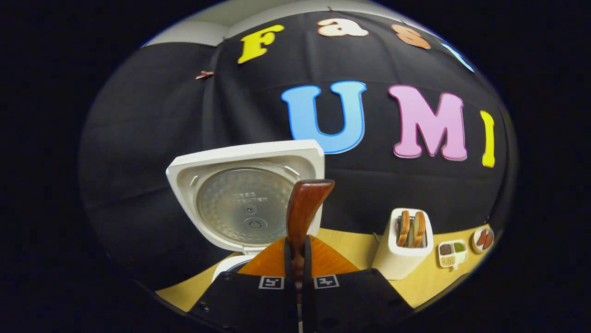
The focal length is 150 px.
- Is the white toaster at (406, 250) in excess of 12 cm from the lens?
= yes
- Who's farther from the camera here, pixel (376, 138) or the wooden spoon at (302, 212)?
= pixel (376, 138)
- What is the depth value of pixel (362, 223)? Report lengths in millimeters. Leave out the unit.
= 578
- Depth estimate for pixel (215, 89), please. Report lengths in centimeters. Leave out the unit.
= 53.2
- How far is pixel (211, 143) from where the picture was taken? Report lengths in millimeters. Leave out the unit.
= 608
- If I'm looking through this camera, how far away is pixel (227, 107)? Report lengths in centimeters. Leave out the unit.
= 55.9
